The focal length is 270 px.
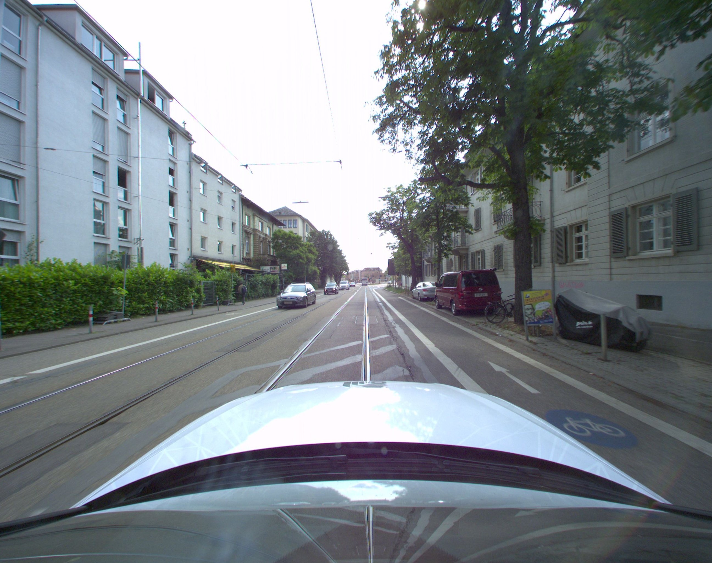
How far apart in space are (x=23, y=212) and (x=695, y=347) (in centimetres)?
2530

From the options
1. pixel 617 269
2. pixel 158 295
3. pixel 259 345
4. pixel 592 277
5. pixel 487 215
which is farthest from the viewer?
pixel 487 215

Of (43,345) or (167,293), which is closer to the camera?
(43,345)

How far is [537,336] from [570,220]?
26.4 feet

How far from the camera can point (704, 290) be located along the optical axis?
7.03 metres

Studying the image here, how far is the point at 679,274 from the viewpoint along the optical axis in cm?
764

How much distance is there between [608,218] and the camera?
31.9ft

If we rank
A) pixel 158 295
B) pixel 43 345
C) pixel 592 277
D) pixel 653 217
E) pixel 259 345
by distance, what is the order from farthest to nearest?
pixel 158 295 > pixel 592 277 > pixel 653 217 > pixel 43 345 > pixel 259 345

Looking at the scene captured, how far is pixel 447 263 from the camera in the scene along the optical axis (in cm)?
2942

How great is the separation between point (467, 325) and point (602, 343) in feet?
12.2

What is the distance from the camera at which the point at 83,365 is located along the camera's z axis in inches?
199

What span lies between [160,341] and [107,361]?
178 centimetres

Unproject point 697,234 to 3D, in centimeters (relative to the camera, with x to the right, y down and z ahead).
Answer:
(908, -120, 719)

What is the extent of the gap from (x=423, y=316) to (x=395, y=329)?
3631mm

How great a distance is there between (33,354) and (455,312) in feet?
42.9

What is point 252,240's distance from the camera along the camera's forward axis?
40289 mm

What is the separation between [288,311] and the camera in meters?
14.4

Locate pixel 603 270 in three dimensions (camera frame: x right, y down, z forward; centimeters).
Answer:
(913, -37, 1005)

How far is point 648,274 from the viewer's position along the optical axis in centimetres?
846

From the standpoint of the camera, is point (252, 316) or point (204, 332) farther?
point (252, 316)

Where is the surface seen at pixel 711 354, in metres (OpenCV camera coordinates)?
(6.50, 1.36, 4.94)

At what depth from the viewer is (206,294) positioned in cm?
1899

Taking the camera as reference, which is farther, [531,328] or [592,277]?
[592,277]
